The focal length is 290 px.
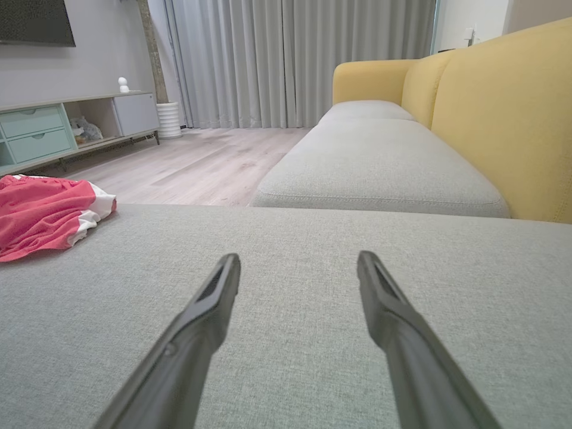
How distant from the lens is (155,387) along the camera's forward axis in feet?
0.199

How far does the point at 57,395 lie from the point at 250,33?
3.945 m

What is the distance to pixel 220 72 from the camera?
12.165ft

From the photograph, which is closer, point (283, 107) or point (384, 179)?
point (384, 179)

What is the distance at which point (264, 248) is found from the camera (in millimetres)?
333

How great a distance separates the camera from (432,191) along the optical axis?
594 mm

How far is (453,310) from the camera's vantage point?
0.232 meters

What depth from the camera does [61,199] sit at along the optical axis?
428 millimetres

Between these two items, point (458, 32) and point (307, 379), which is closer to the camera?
point (307, 379)

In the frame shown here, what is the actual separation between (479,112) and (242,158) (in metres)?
1.780

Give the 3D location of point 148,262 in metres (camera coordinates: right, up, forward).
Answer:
(-0.151, -0.053, 0.323)

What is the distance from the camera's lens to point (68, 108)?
7.978 feet

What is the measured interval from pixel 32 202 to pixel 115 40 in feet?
10.630

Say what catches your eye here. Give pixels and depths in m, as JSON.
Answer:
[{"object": "garment", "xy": [3, 217], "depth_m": 0.354}]

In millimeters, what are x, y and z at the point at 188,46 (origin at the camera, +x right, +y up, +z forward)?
(-1164, 2010, 3675)

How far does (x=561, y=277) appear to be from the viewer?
0.876 ft

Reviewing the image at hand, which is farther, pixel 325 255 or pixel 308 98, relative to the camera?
pixel 308 98

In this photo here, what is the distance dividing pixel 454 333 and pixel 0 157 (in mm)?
2477
